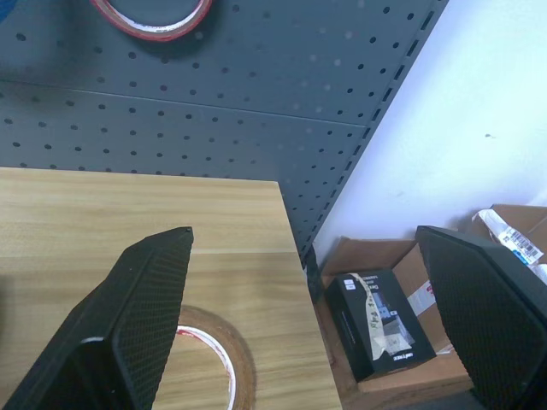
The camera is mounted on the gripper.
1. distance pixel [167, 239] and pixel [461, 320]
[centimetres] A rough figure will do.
8 centimetres
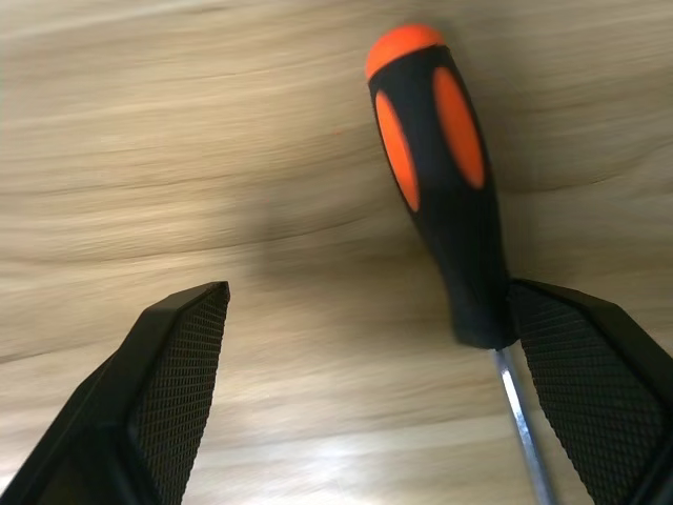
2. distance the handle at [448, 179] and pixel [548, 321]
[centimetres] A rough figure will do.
4 centimetres
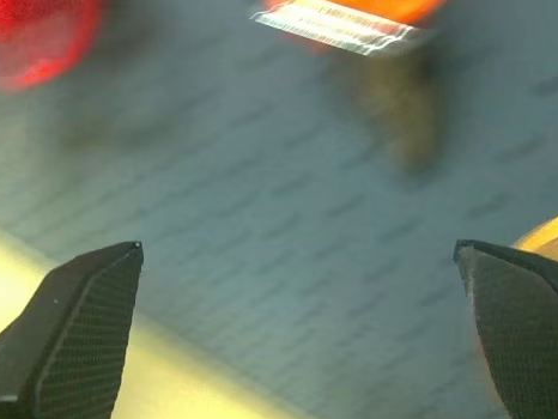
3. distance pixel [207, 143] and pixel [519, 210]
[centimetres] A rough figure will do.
13 centimetres
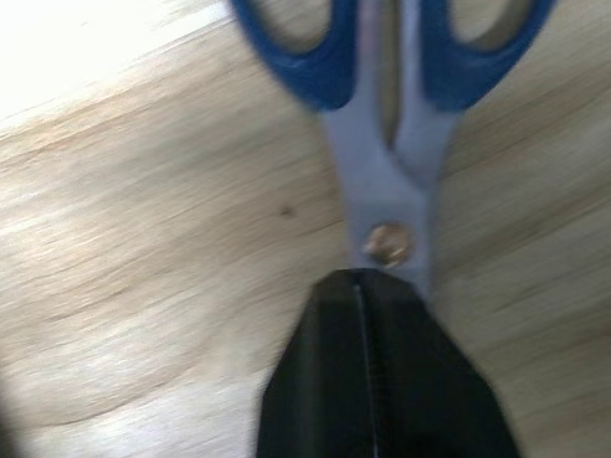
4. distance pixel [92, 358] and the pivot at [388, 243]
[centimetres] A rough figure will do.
8 centimetres
